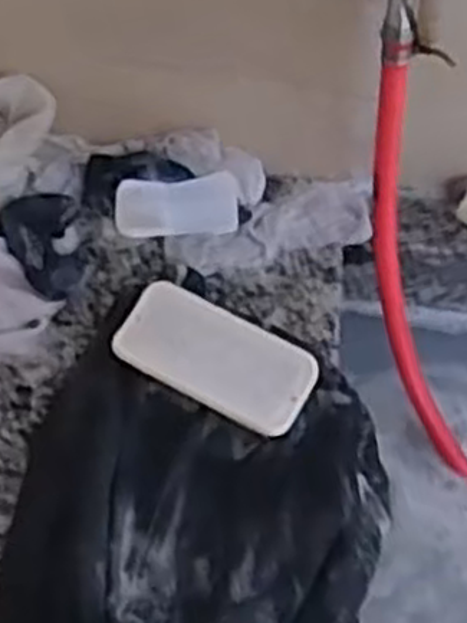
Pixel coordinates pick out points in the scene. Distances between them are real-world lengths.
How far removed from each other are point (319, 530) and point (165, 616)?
4.72 inches

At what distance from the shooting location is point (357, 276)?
38.28 inches

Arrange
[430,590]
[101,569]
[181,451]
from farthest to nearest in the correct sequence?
[430,590] → [181,451] → [101,569]

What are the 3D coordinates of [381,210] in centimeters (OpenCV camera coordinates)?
(11.2, -7.6, 78.8)

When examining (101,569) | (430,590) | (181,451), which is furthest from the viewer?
(430,590)

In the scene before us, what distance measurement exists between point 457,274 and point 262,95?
0.820 feet

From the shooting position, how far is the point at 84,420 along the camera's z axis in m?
0.731

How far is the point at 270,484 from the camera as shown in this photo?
2.337ft

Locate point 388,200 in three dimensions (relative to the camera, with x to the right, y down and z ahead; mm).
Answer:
(116, -82, 780)

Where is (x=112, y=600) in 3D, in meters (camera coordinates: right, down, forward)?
(-0.077, 0.185, 0.651)

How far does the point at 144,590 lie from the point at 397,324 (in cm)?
32.1

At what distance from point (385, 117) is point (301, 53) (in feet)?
0.482

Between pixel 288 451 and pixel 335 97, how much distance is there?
12.34 inches

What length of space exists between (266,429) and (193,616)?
0.137 metres

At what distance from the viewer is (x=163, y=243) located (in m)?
0.851

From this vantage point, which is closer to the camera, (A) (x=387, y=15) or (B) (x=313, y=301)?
(A) (x=387, y=15)

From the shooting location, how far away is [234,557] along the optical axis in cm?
68.3

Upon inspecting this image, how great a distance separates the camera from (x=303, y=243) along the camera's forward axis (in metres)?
0.861

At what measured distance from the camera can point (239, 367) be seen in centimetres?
72.6

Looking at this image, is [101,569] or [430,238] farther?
[430,238]

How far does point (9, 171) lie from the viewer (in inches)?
33.31

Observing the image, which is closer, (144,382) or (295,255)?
(144,382)

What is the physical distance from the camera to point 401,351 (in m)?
0.859
